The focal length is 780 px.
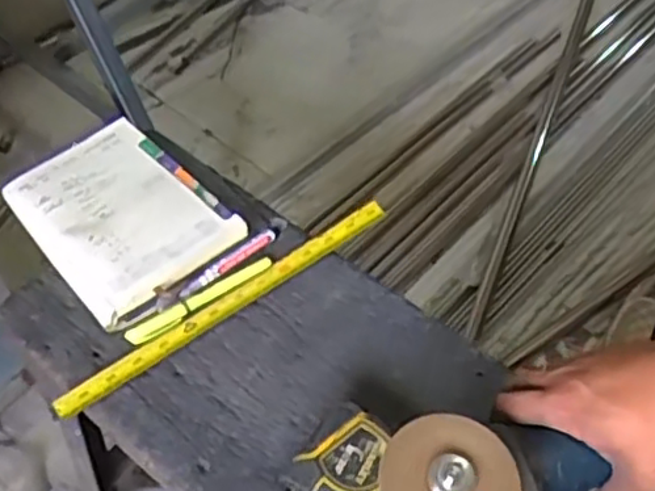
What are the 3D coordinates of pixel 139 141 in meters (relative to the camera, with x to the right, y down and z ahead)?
(-0.189, -0.105, 0.783)

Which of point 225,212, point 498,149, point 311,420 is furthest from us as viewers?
point 498,149

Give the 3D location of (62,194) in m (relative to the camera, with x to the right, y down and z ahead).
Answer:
(-0.251, -0.048, 0.739)

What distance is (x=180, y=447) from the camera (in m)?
0.610

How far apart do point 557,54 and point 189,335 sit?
3.405ft

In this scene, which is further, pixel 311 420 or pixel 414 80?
pixel 414 80

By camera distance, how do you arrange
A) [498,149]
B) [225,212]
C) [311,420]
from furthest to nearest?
[498,149]
[225,212]
[311,420]

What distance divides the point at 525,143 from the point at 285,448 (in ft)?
2.742

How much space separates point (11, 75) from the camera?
1380 millimetres

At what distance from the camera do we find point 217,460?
60.5 centimetres

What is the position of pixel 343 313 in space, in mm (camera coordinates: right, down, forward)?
(14, 59, 678)

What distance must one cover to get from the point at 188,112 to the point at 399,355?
0.841 meters

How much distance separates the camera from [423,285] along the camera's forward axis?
1.150m

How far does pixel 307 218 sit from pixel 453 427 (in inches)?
31.25

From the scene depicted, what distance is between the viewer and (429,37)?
1.470 m

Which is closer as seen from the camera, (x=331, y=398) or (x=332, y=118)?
(x=331, y=398)

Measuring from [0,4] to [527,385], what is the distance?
3.252 ft

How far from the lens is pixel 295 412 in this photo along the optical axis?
62.8cm

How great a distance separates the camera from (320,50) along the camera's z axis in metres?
1.480

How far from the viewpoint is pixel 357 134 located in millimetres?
1360

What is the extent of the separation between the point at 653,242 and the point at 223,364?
0.801 m

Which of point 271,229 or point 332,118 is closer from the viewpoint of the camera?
point 271,229

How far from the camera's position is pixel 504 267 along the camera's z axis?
1165mm
